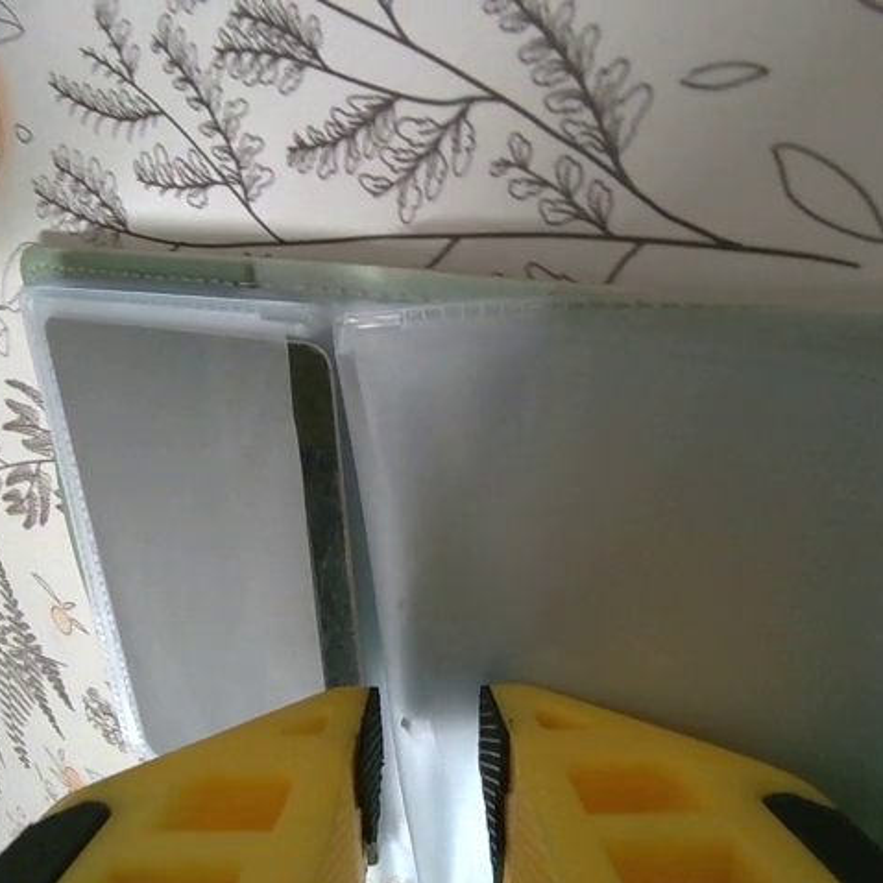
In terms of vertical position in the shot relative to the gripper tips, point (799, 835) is further down.
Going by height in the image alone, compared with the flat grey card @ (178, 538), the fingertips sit lower.
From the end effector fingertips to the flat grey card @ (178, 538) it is 5 cm.
